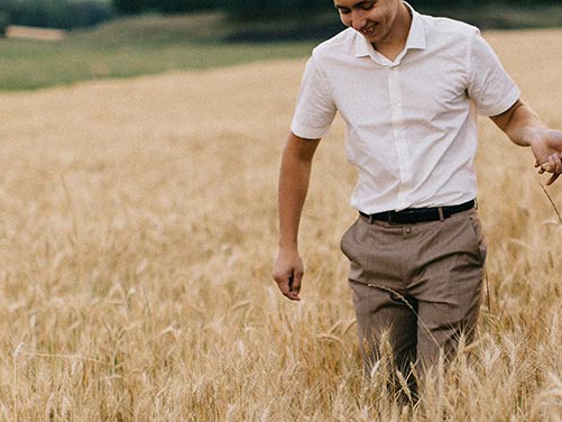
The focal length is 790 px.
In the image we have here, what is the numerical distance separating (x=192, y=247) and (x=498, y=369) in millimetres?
3848

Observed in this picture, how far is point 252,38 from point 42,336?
72.7 m

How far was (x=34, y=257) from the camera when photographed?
5.52 metres

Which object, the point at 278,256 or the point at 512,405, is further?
the point at 278,256

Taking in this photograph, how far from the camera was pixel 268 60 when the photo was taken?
50277 millimetres

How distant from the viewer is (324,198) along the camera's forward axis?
7.09 metres

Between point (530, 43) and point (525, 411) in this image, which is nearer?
point (525, 411)

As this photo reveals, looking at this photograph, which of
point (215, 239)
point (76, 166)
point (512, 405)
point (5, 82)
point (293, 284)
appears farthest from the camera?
point (5, 82)

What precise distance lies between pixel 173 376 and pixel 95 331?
89cm

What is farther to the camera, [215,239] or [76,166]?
[76,166]

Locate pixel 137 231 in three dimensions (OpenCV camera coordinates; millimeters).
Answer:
(-1056, 157, 6001)

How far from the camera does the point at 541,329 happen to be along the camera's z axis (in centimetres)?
299

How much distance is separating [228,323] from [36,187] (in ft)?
19.7

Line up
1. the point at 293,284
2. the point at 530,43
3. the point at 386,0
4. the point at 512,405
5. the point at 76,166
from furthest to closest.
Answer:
the point at 530,43, the point at 76,166, the point at 293,284, the point at 386,0, the point at 512,405

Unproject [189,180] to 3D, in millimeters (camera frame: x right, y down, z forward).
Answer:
(-1030, -346, 9128)

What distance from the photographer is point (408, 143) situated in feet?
9.24

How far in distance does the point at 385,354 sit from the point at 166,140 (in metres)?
11.7

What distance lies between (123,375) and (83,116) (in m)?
18.4

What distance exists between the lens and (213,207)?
7.10 meters

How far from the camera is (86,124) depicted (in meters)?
18.5

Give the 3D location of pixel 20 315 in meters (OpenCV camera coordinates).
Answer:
(-1.32, 0.54, 4.17)

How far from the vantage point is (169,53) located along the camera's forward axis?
61.0 meters

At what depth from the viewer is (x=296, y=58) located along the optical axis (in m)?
49.6
